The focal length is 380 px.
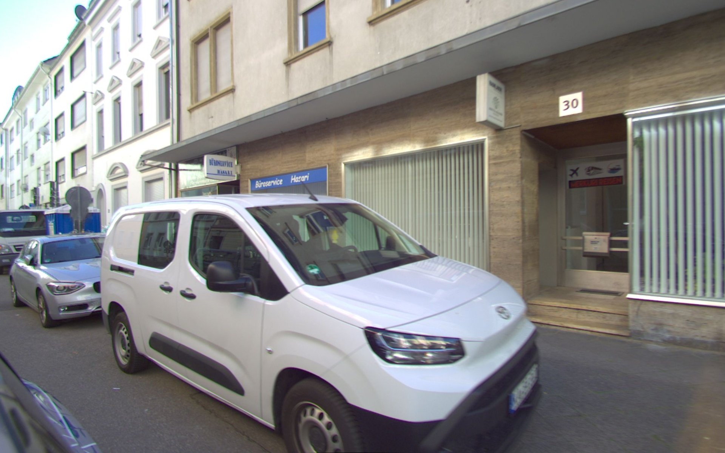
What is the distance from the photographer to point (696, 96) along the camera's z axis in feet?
13.0

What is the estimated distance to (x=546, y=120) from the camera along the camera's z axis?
490cm

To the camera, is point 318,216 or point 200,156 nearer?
point 318,216

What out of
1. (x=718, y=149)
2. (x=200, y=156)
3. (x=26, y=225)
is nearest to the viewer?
(x=718, y=149)

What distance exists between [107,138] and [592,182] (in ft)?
65.1

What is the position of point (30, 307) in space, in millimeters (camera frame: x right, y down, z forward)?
(-5693, 1387, 6564)

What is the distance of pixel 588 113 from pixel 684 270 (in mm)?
2065

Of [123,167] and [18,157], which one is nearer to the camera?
[123,167]

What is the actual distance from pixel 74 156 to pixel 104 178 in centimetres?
614

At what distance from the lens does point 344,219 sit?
295 centimetres

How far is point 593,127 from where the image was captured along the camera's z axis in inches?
239

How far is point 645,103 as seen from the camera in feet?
14.0

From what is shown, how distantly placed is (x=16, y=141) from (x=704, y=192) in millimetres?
49439

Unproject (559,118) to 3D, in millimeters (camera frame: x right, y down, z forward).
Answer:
(2589, -1332, 4825)

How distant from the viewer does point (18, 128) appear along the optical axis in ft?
119

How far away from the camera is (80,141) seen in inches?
823

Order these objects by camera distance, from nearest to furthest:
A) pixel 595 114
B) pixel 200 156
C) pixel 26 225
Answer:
pixel 595 114, pixel 200 156, pixel 26 225

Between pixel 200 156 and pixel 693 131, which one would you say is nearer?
pixel 693 131

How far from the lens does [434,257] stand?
9.79 feet

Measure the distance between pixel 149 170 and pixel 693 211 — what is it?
50.5 ft

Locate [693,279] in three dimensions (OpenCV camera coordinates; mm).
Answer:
(3756, 591, 4208)

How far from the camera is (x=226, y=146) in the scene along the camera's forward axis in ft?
33.4

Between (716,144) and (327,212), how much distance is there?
14.0 feet
